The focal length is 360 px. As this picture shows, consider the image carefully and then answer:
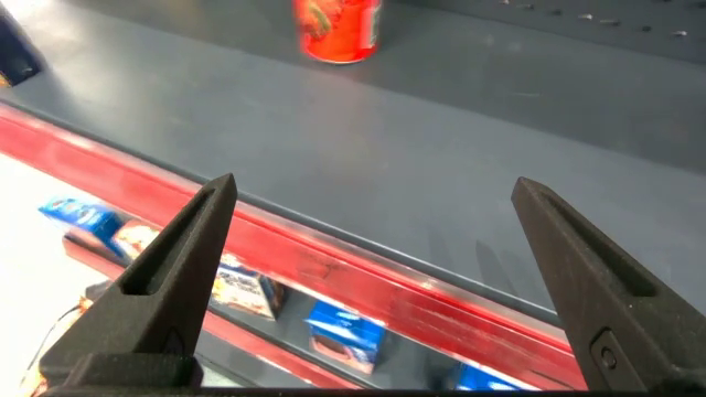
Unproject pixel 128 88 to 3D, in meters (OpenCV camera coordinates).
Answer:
(-0.168, -0.082, 0.269)

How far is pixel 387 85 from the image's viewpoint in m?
0.28

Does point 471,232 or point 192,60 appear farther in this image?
point 192,60

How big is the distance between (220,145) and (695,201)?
0.29m

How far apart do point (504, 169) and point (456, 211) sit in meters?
0.05

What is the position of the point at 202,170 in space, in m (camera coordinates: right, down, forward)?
(-0.093, -0.017, 0.224)

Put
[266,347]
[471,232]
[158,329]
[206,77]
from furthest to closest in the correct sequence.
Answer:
[266,347], [206,77], [471,232], [158,329]

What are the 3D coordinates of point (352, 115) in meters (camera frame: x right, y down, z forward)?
(0.001, -0.058, 0.253)

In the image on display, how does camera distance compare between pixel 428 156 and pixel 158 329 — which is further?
pixel 428 156

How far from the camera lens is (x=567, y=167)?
8.95 inches

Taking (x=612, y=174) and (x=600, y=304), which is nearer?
(x=600, y=304)

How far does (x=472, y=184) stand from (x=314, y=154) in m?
0.10

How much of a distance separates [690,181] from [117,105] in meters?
0.39

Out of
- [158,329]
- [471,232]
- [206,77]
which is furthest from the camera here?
[206,77]

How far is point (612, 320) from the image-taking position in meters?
0.07

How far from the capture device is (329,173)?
0.723 ft

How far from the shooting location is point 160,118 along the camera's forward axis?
24.9 cm

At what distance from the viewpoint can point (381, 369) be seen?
49.1cm

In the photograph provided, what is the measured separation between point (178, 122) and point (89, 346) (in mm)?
212

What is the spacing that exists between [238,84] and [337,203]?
0.13 metres

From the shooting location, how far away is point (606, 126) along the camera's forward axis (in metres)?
0.25

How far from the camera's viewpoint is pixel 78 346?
0.06 meters

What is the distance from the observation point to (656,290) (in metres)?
0.08
